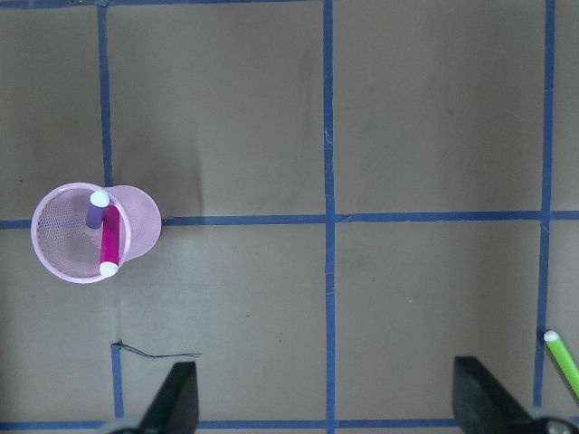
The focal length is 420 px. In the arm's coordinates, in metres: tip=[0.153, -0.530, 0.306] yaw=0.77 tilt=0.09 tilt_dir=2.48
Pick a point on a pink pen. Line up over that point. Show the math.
Pink pen: at (109, 246)
Where the gripper would land: (307, 262)
Error right in the picture ≈ -0.177 m
Error up in the picture ≈ 0.032 m
Picture right, in the arm's axes = (cos(yaw), sin(yaw)) = (cos(0.77), sin(0.77)) = (0.718, 0.696)
Picture up, in the arm's axes = (-sin(yaw), cos(yaw)) = (-0.696, 0.718)
Move = error right × picture right + error up × picture up = -0.177 × (0.718, 0.696) + 0.032 × (-0.696, 0.718) = (-0.149, -0.100) m
Target = tip + move = (0.153, -0.530) + (-0.149, -0.100) = (0.004, -0.630) m
Distance to move = √((-0.149)² + (-0.100)²) = 0.179 m
Lined up before the move (within 0.02 m)? 0.179 ≥ 0.02, so no
